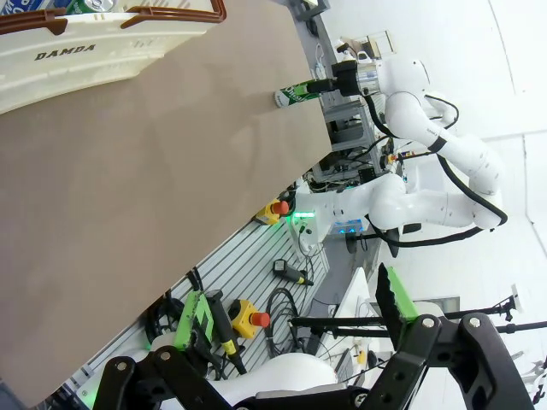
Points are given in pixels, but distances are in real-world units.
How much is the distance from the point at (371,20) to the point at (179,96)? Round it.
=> ~180in
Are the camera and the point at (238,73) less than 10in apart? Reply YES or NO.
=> NO
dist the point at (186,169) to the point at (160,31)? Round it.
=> Somewhere around 11in.
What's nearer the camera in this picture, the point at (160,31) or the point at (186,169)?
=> The point at (160,31), by the look of it.
